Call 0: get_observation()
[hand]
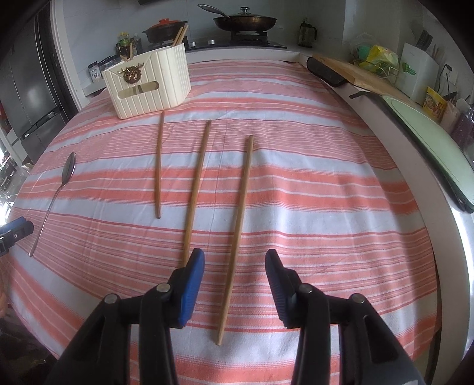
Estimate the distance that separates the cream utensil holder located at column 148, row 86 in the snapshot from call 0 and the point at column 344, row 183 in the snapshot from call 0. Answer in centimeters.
distance from the cream utensil holder located at column 148, row 86 in the snapshot from call 0 to the point at column 344, row 183 in the snapshot from call 0 is roughly 35.8 cm

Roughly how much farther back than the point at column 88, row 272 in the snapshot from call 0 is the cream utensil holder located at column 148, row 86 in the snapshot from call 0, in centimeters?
Taking the point at column 88, row 272 in the snapshot from call 0 as the reference, the cream utensil holder located at column 148, row 86 in the snapshot from call 0 is farther away by 12.6 cm.

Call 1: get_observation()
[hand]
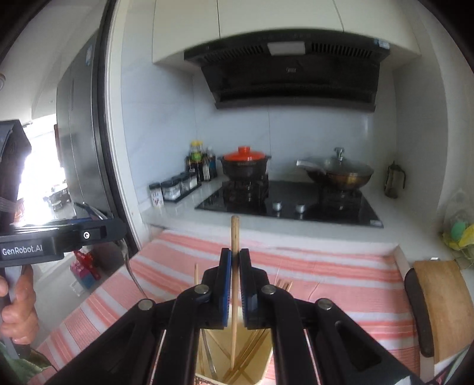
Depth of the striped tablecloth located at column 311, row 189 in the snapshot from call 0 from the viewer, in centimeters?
The estimated depth of the striped tablecloth located at column 311, row 189 in the snapshot from call 0 from the camera is 18.1 cm.

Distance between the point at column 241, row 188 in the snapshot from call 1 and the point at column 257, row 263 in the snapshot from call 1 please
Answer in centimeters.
Between the point at column 241, row 188 in the snapshot from call 1 and the point at column 257, row 263 in the snapshot from call 1, the distance is 39.9 cm.

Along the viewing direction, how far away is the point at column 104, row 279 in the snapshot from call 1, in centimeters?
The distance between the camera and the point at column 104, row 279 in the snapshot from call 1 comes out to 131.5 cm.

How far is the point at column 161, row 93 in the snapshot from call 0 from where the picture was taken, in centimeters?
The depth of the point at column 161, row 93 in the snapshot from call 0 is 27.7 cm.

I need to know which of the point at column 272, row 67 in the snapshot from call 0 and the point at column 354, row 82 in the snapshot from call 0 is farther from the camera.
Out of the point at column 272, row 67 in the snapshot from call 0 and the point at column 354, row 82 in the snapshot from call 0, the one further from the camera is the point at column 272, row 67 in the snapshot from call 0.

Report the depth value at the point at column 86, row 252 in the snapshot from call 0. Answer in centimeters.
Measured from the camera, the point at column 86, row 252 in the snapshot from call 0 is 14.7 cm away.

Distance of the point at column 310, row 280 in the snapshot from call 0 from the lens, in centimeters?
Measured from the camera, the point at column 310, row 280 in the snapshot from call 0 is 13.0 cm away.

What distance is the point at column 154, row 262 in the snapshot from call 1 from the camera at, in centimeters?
Judging by eye, the point at column 154, row 262 in the snapshot from call 1 is 52.4 cm from the camera.

